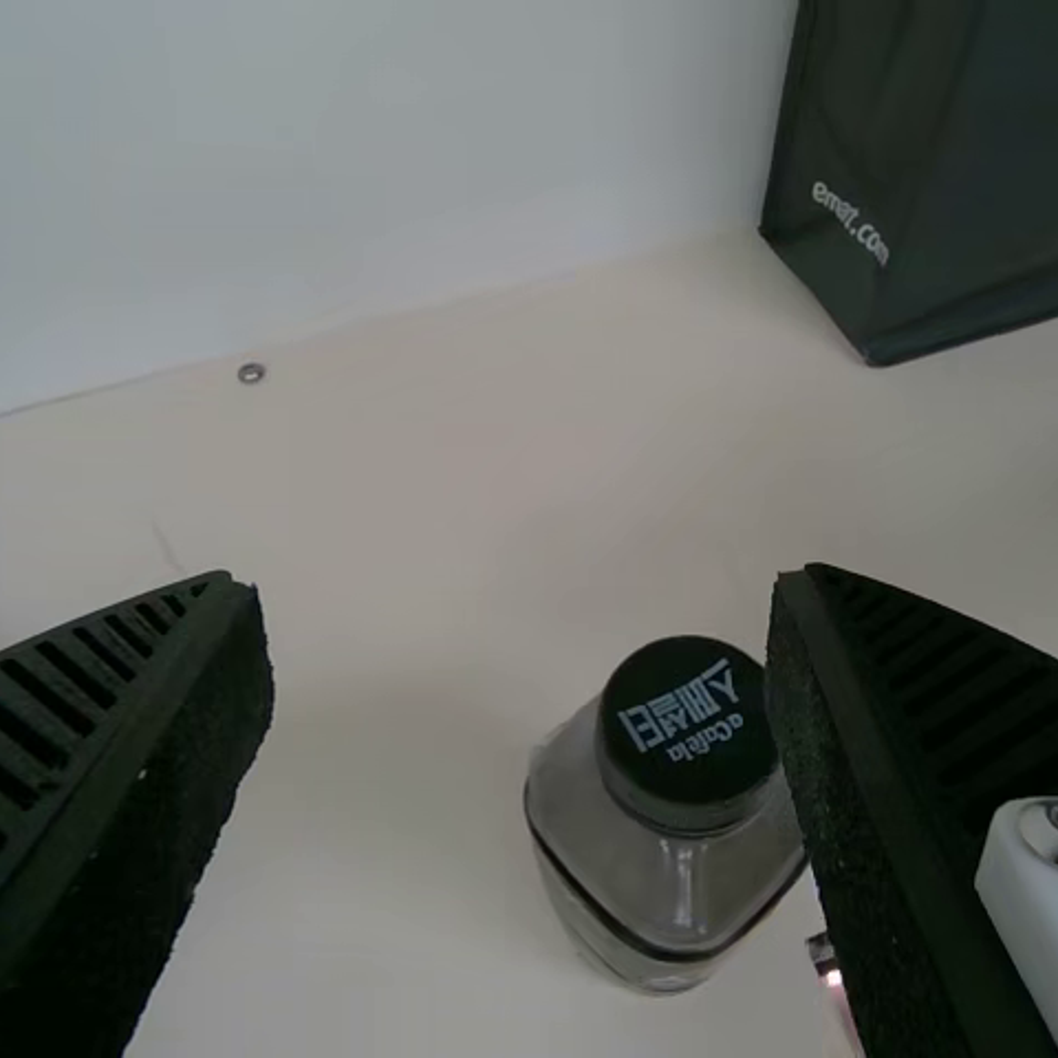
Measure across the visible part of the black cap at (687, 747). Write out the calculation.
Physical size ≈ 4.0 cm
Endpoints: (687, 638), (687, 832)
Size in pixels = 832 - 638 = 194 px
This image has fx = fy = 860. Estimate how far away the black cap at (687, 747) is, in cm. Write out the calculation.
Distance = focal length * physical size / size in pixels = 860 * 4.0 / 194 = 17.7 cm
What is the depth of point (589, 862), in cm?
19.7
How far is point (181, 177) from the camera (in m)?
0.397
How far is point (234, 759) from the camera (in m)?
0.109
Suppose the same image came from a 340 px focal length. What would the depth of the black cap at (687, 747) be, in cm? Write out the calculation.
Distance = focal length * physical size / size in pixels = 340 * 4.0 / 194 = 7.0 cm
